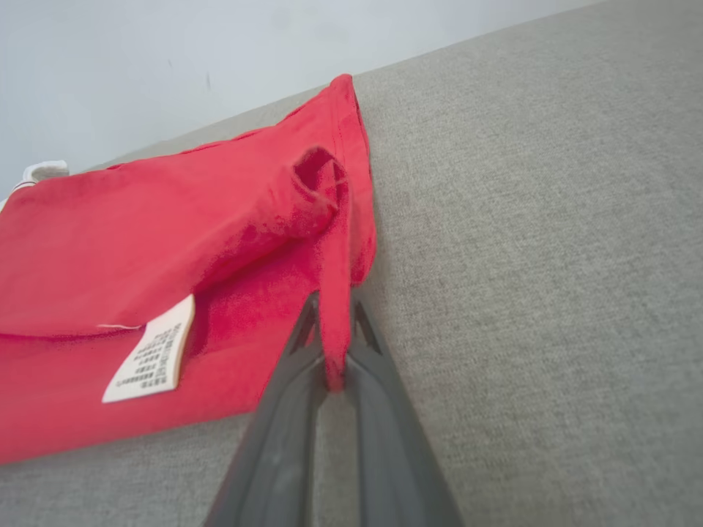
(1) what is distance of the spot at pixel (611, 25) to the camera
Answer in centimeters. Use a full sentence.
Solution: In this image, the depth of the spot at pixel (611, 25) is roughly 26.3 cm.
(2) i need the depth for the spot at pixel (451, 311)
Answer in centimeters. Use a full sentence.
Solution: Seen from the camera, the spot at pixel (451, 311) lies at a depth of 12.7 cm.
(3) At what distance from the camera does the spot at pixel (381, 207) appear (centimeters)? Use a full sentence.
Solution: The estimated depth of the spot at pixel (381, 207) from the camera is 17.4 cm.
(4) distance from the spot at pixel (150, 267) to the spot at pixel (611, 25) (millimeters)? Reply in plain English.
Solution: Straight-line distance, the spot at pixel (150, 267) to the spot at pixel (611, 25): 349 mm.
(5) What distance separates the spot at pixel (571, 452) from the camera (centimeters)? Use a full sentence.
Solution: From the lens, the spot at pixel (571, 452) is about 9.1 cm away.
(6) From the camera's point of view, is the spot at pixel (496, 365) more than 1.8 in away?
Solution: yes
